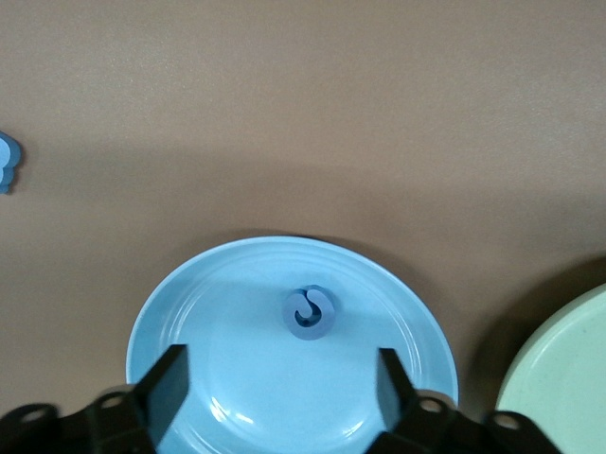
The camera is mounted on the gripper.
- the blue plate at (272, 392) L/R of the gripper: Left.
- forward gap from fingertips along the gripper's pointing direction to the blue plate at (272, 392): 7.0 cm.
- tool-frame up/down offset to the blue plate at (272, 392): Down: 4.9 cm.
